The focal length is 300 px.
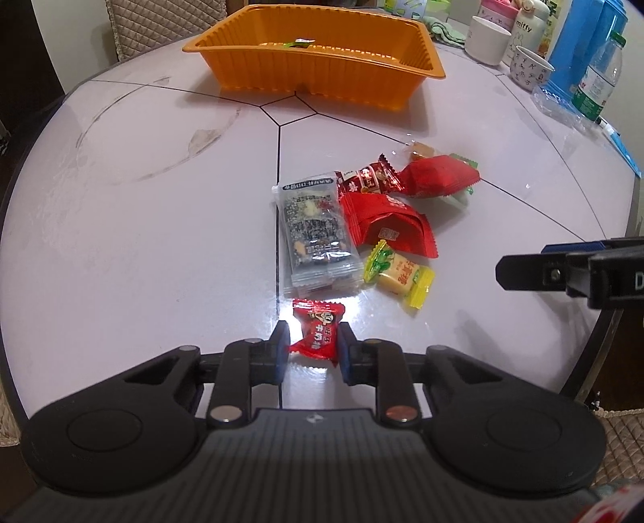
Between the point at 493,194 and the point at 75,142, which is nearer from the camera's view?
the point at 493,194

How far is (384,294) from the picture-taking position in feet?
0.629

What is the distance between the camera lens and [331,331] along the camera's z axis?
0.148 meters

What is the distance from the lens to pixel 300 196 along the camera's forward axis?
0.199 meters

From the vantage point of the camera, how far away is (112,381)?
0.063 metres

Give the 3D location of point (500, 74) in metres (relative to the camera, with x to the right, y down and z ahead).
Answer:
(0.357, -0.343, 0.413)

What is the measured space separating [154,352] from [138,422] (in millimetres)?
133

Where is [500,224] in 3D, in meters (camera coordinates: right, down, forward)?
(0.165, -0.026, 0.228)

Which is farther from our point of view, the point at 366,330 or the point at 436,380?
the point at 366,330

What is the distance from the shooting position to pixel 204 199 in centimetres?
22.4

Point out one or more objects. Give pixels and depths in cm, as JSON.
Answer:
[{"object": "table", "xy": [141, 209], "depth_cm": 21.7}]

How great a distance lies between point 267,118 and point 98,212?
0.187 metres

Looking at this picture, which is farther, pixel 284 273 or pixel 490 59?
pixel 490 59

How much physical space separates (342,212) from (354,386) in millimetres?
111

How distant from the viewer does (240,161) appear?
24.7 centimetres

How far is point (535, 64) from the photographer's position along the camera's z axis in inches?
13.25

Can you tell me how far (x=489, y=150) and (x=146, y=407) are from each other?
358 millimetres

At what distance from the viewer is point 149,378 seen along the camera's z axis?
77mm
